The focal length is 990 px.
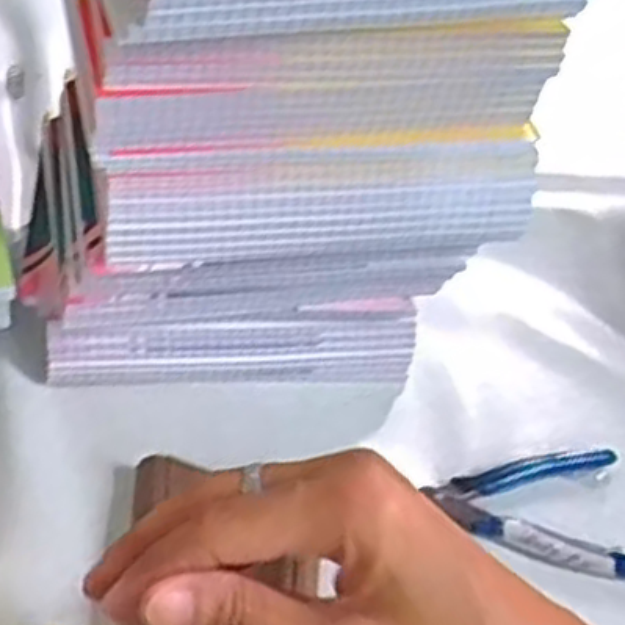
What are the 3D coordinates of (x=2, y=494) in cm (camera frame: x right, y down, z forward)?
(-14.8, 8.6, 46.8)

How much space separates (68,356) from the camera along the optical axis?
0.507 meters

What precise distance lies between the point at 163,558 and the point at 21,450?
22.4 cm

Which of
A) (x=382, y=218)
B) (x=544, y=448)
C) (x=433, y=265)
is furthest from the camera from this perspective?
(x=544, y=448)

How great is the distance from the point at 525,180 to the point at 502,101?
0.147ft

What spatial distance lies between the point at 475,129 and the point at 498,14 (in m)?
0.053

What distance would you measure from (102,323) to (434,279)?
17.2 cm

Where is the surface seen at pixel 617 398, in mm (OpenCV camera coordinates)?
(173, 47, 597)

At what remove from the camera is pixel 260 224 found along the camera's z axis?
1.450ft

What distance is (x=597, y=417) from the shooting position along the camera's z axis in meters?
0.580

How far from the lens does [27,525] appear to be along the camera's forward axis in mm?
460

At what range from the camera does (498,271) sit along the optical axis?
63.3cm

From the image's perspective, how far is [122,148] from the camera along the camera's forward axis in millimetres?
401

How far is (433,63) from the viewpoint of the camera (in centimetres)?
41.7

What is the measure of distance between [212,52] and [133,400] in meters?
0.217

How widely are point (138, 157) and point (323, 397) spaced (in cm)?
20.4

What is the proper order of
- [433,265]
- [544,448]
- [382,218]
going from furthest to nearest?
[544,448] > [433,265] > [382,218]

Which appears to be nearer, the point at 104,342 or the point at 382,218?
the point at 382,218

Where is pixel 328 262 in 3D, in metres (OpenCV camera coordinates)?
(0.007, -0.025, 0.482)

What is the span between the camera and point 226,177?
1.389ft

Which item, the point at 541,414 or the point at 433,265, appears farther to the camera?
the point at 541,414

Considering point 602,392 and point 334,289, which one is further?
point 602,392

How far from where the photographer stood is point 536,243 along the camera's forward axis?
0.671m
